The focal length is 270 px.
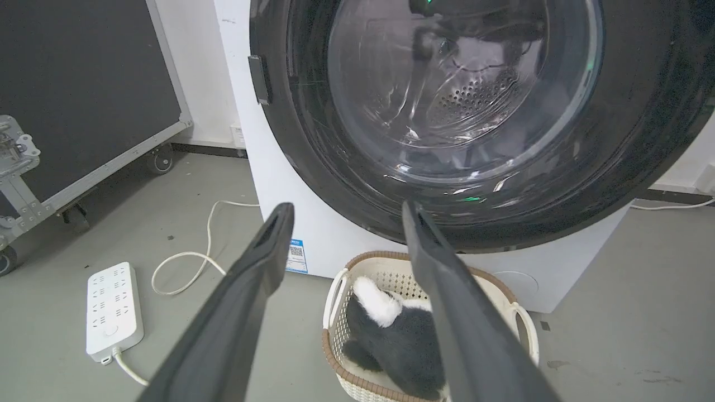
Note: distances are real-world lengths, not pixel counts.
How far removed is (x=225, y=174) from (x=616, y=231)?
4.373 feet

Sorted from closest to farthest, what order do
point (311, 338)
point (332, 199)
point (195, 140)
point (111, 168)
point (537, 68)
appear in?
1. point (537, 68)
2. point (332, 199)
3. point (311, 338)
4. point (111, 168)
5. point (195, 140)

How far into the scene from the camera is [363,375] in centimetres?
46.9

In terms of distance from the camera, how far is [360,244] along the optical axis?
539 mm

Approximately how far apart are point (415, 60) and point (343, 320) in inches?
17.36

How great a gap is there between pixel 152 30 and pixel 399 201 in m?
1.081

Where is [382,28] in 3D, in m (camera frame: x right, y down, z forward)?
(0.036, -0.214, 0.344)

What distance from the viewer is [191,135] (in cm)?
117.8

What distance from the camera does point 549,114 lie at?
1.141 ft

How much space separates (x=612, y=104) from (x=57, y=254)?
4.168 ft

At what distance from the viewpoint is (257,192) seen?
0.515m

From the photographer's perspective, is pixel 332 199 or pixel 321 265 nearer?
pixel 332 199

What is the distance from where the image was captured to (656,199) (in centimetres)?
87.6

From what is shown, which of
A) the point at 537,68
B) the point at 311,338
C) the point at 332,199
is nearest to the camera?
the point at 537,68

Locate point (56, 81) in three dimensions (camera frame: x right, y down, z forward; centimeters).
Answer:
(-77.0, -29.6, 65.6)

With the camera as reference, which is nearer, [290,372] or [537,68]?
[537,68]

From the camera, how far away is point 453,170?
419 millimetres

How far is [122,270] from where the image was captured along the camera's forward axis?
664mm

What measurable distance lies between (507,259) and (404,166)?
0.255 meters

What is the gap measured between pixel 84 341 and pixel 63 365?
5.0 cm

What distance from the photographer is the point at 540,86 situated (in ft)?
1.131

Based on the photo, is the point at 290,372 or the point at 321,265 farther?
the point at 321,265

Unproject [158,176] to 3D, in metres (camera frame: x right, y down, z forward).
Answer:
(-0.796, -0.075, 1.088)
